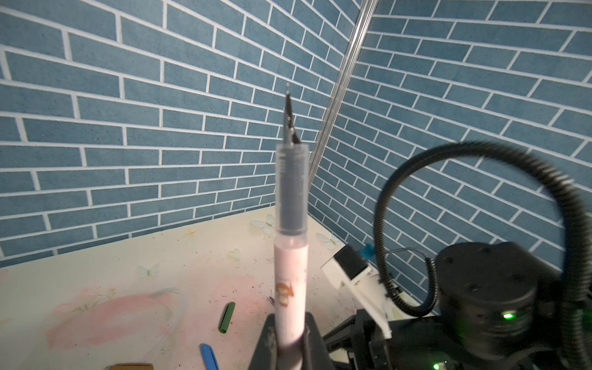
<question>How far apart, point to point, are the pale pink pen located at (291, 275) and the surface at (47, 265) (inches)? Roughly is fine. Reply in plain English.</question>
<answer>The actual distance between the pale pink pen located at (291, 275) and the surface at (47, 265) is close to 22 inches.</answer>
<question>What depth would a depth sensor at the camera report for the surface at (47, 265) (inches)? Roughly is fine. Reply in plain English.</question>
<answer>In this image, the depth of the surface at (47, 265) is roughly 16 inches.</answer>
<question>I need the actual distance from the surface at (300, 129) to the surface at (374, 177), not the on-screen one. [inches] Roughly is fine. Reply in plain English.</question>
<answer>The distance of the surface at (300, 129) from the surface at (374, 177) is about 12 inches.</answer>
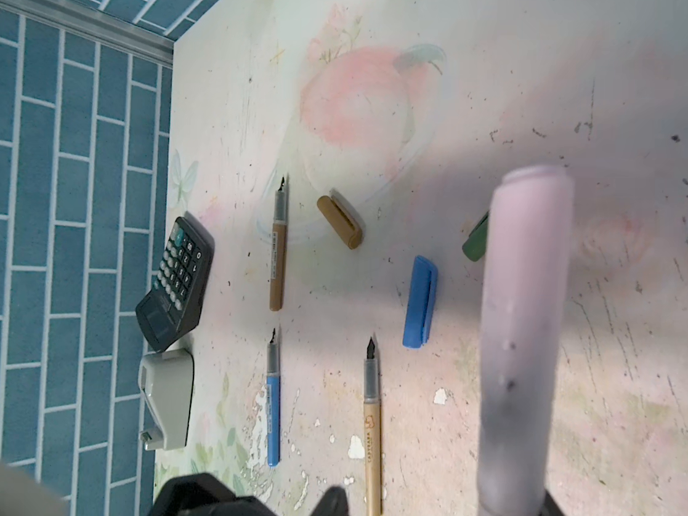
<question>How far apart, point to point, are the surface at (361, 19) and the surface at (172, 497) (inches)? Roughly is fine. Reply in plain English.</question>
<answer>The actual distance between the surface at (361, 19) and the surface at (172, 497) is close to 13 inches.</answer>
<question>What depth would a depth sensor at the camera report for the surface at (53, 452) (inches)? Roughly is fine. Reply in plain English.</question>
<answer>In this image, the depth of the surface at (53, 452) is roughly 27 inches.</answer>
<question>I need the actual distance from the surface at (475, 236) to the surface at (53, 452), not the on-screen one. [inches] Roughly is fine. Reply in plain English.</question>
<answer>The distance of the surface at (475, 236) from the surface at (53, 452) is about 28 inches.</answer>
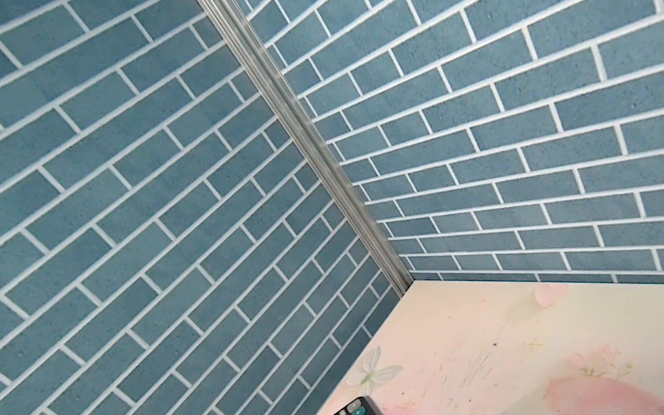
<question>How far apart, point to point, are the surface at (306, 241) and the surface at (565, 94) (inches)? Roughly is fine. Reply in plain English.</question>
<answer>The actual distance between the surface at (306, 241) and the surface at (565, 94) is close to 19 inches.</answer>
<question>What depth would a depth sensor at the camera report for the surface at (386, 191) (inches)? Roughly is fine. Reply in plain English.</question>
<answer>In this image, the depth of the surface at (386, 191) is roughly 32 inches.</answer>
<question>I need the actual distance from the surface at (483, 85) to the surface at (386, 191), not the on-screen one. [inches] Roughly is fine. Reply in plain English.</question>
<answer>The distance of the surface at (483, 85) from the surface at (386, 191) is about 12 inches.</answer>
